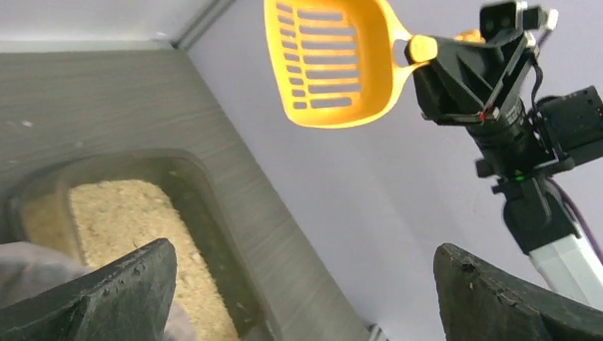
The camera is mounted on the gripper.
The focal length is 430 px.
Relative to the camera, the spot at (334, 11) sits at a depth of thirty-three centimetres.
The actual distance between the spot at (438, 77) and the spot at (221, 224) is close to thirty-seven centimetres.
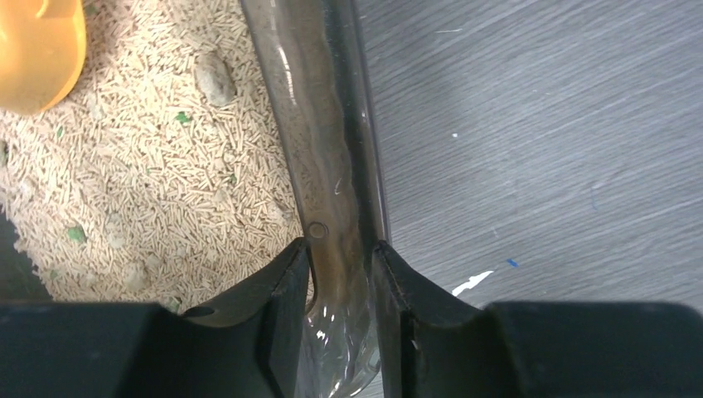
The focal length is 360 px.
Relative to the camera, the spot at (132, 36) sits at a depth of seventeen centimetres.
The actual distance between the spot at (30, 261) and the spot at (293, 58) is close to twenty-three centimetres.
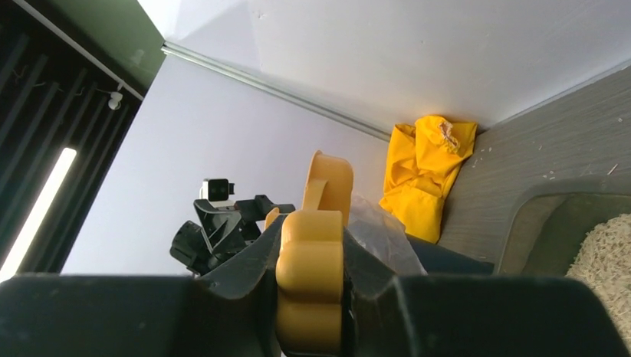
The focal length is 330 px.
Relative to the camera, the spot at (113, 125) sits at a depth of two hundred sixty-five centimetres.
The actual distance between the spot at (286, 200) and the spot at (136, 41) is close to one hundred sixty-seven centimetres.
